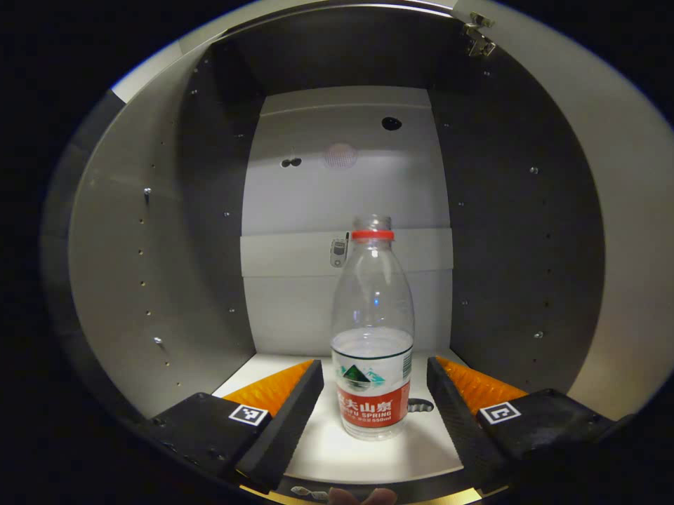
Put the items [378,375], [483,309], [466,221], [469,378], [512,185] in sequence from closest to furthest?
1. [469,378]
2. [378,375]
3. [512,185]
4. [483,309]
5. [466,221]

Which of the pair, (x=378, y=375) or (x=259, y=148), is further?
(x=259, y=148)

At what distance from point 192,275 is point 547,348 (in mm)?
375

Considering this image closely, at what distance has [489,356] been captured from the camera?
19.8cm

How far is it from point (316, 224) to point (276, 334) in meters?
0.220

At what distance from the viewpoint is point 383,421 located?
0.427ft

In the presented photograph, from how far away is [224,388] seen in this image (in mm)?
228

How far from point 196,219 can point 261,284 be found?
16.1 cm

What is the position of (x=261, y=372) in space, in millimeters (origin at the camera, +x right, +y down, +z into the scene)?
(-128, 211, 295)

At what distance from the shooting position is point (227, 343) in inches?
11.11

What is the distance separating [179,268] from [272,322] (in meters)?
0.196

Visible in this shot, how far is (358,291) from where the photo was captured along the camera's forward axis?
0.145 meters

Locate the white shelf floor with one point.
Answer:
(380, 460)

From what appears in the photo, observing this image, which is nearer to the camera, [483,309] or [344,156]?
[483,309]

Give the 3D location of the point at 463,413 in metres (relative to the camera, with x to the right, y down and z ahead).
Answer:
(0.052, 0.082, 0.062)

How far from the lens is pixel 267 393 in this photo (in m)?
0.095

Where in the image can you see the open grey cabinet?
(156, 280)

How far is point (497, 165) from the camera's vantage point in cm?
17.7

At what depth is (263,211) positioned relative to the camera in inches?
14.23
